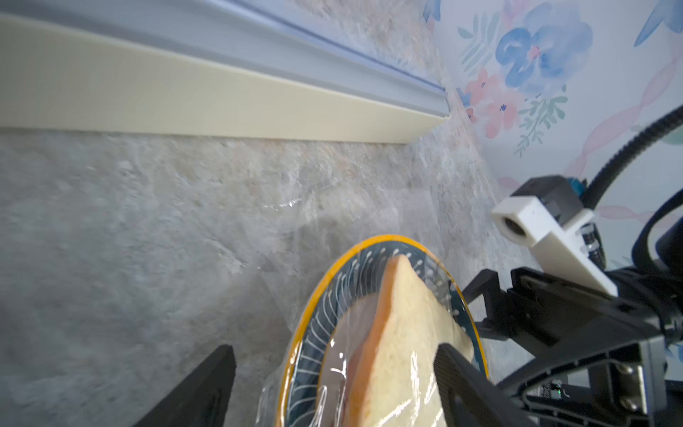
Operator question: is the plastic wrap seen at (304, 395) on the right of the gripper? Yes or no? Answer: no
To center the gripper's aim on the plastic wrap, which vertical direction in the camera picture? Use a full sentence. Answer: In the wrist camera frame, the gripper points at the plastic wrap by going down.
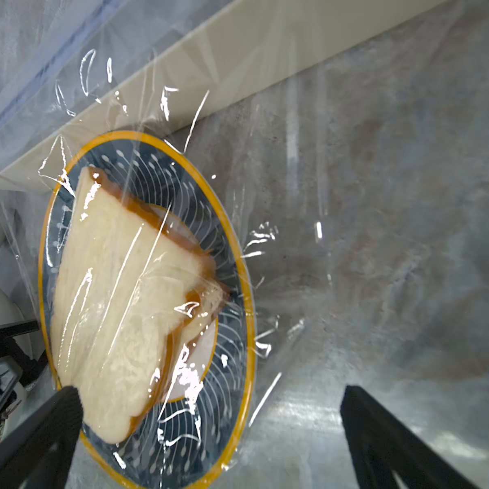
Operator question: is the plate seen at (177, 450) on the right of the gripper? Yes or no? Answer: no
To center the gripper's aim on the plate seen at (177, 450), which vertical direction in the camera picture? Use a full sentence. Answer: In the wrist camera frame, the gripper points at the plate seen at (177, 450) by going down.
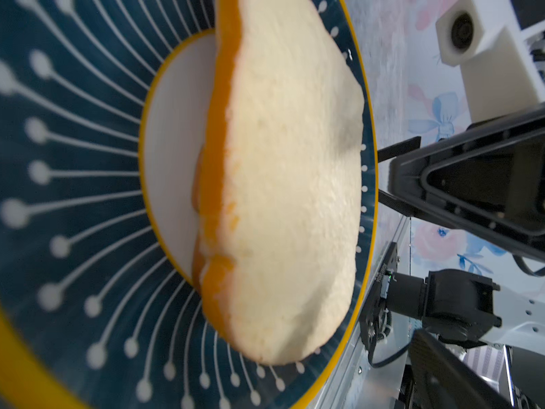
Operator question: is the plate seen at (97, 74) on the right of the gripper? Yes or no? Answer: no
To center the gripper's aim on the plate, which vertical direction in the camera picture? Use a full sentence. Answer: In the wrist camera frame, the gripper points at the plate by going up.
